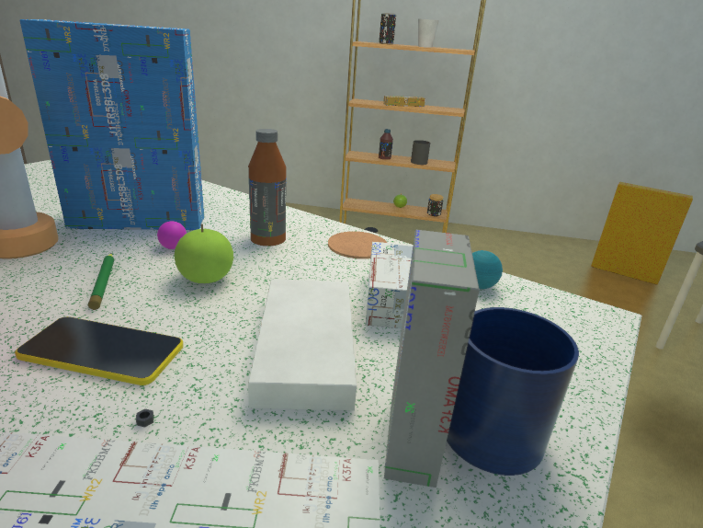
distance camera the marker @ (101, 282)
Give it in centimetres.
I'd say 56.3 cm.
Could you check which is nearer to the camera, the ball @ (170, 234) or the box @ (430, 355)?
the box
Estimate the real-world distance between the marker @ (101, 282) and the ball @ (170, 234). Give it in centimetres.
My estimate is 12.3 cm.
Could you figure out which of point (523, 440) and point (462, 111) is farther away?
It would be point (462, 111).
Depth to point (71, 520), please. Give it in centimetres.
Its depth is about 31.3 cm.
